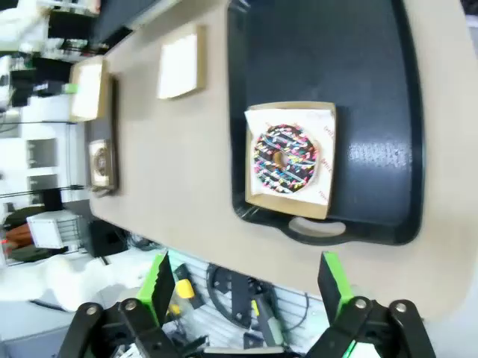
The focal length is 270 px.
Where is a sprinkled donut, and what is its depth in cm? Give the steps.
Pixel: (284, 152)
Edges: (265, 133), (304, 185)
Apparent span = sqrt((304 - 265)^2 + (185 - 133)^2) = 65 px
Actual span: about 8.9 cm
Distance = focal length * actual span / apparent span = 270 * 8.9 / 65 = 37.0 cm
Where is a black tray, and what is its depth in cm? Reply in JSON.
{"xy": [344, 52], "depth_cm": 31.5}
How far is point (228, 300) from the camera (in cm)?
72.2
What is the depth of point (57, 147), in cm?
353.0
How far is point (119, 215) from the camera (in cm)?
80.9
